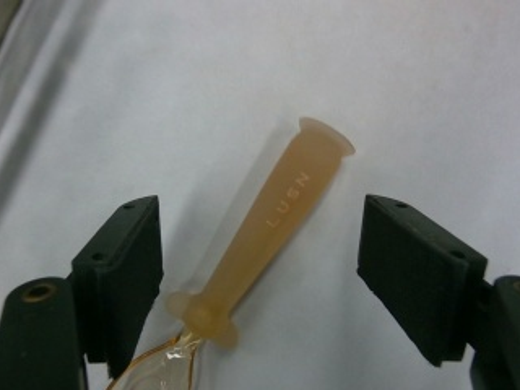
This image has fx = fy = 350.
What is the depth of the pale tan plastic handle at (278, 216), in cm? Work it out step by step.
Actual size ≈ 8.6 cm
Opposite edges: (193, 332), (339, 135)
Size in the image = √((339 - 193)² + (332 - 135)²) = 245 px
Distance = focal length × actual size / size in the image = 350 × 8.6 / 245 = 12.3 cm
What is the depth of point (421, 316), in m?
0.07
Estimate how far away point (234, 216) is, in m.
0.13
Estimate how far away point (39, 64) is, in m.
0.13
